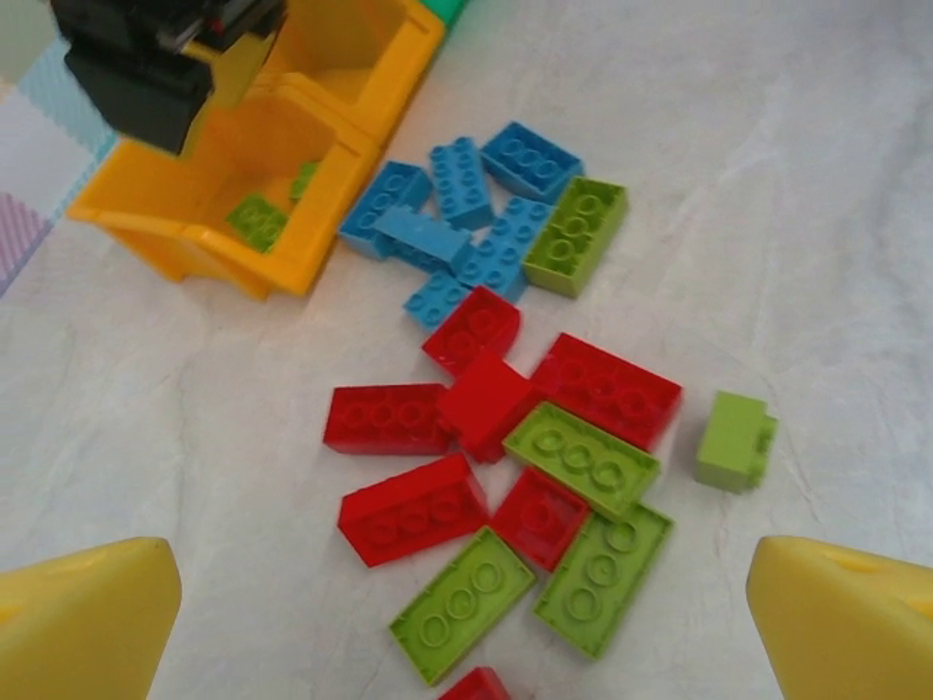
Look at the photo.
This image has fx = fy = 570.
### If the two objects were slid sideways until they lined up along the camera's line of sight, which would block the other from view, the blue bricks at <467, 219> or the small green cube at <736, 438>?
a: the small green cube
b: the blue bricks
a

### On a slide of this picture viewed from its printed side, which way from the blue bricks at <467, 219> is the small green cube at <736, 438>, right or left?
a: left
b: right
b

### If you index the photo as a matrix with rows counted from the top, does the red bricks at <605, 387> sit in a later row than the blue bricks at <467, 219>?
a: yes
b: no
a

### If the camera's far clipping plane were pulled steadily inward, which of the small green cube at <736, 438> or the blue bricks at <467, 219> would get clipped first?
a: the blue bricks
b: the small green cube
a

